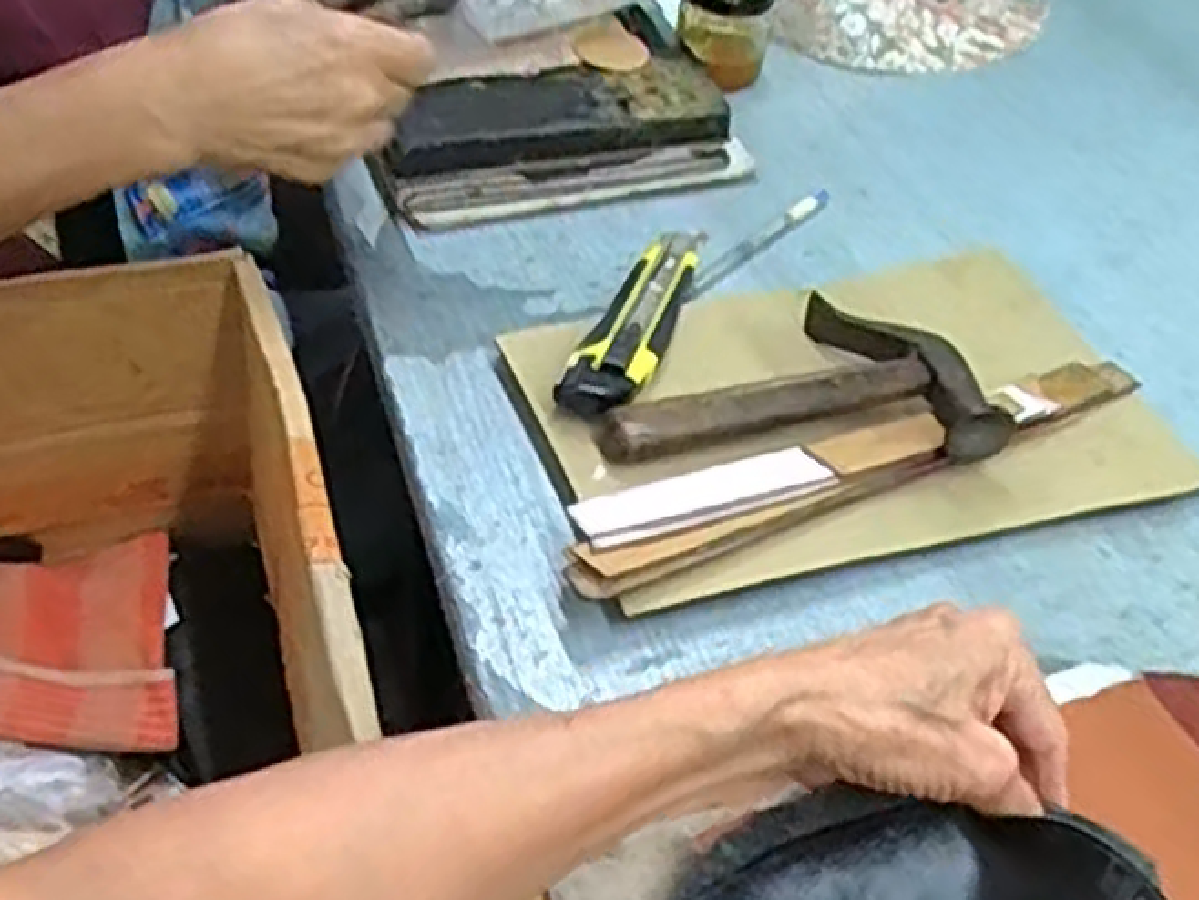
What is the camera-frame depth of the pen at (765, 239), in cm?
66.7
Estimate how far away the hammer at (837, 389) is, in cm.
55.4
